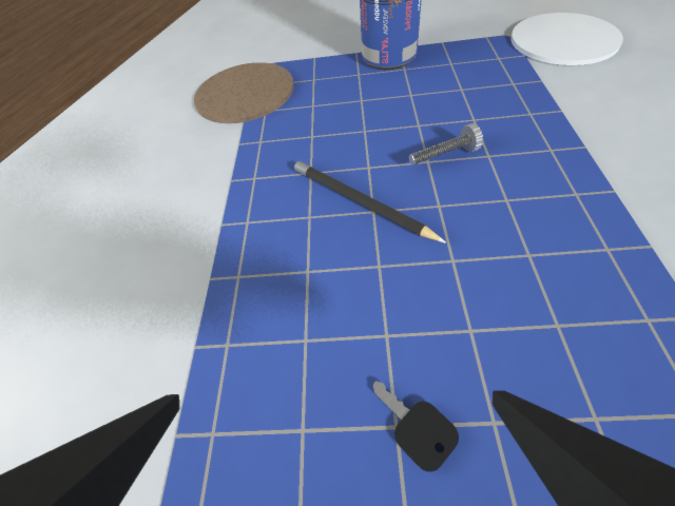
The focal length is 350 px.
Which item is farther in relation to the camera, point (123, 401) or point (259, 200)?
point (259, 200)

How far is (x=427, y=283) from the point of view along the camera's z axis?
196 millimetres

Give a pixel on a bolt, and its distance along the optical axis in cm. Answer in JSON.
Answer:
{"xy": [466, 140], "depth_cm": 24.3}

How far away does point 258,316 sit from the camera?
195 mm

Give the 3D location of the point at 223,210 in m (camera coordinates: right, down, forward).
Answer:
(-0.082, -0.031, 0.247)

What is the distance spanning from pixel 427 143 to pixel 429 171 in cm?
3.0

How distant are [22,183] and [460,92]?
0.378 metres

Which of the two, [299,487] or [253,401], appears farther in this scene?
[253,401]

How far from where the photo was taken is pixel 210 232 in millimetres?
237

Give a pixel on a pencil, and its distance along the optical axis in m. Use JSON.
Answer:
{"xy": [367, 201], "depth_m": 0.226}

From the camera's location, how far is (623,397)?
0.154 metres

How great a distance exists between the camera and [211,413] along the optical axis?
0.553 ft

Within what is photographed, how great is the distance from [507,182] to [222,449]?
0.752 ft

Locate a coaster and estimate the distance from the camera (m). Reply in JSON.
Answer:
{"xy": [244, 93], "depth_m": 0.323}

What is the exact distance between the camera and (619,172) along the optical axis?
0.229 m

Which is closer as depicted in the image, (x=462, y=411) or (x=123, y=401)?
(x=462, y=411)

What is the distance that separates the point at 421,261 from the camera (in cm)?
20.5

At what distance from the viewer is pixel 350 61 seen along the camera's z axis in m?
0.343

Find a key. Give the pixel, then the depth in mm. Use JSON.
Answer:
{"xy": [421, 430], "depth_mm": 152}

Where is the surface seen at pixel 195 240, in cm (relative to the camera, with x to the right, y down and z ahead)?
(-9.6, -0.8, 23.4)

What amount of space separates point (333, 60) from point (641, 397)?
1.155 ft
